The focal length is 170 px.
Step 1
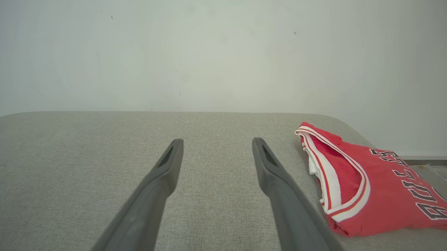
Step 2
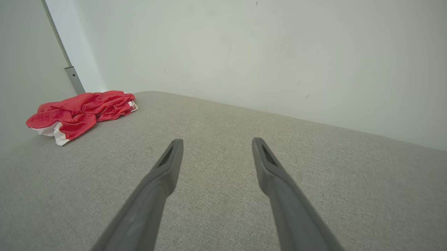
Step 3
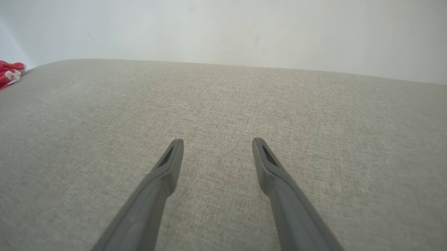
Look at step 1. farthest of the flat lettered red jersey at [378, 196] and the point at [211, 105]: point at [211, 105]
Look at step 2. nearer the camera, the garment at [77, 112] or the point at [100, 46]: garment at [77, 112]
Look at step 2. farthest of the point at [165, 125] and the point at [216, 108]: point at [216, 108]
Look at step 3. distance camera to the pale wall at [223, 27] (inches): 17.4
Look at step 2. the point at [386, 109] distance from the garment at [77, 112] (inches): 30.7
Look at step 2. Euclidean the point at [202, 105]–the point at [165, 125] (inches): 5.4
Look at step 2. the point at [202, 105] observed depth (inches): 18.7
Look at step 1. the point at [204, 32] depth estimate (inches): 22.2
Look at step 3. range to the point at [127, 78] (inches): 9.5
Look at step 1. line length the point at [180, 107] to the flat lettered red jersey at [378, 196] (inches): 24.2
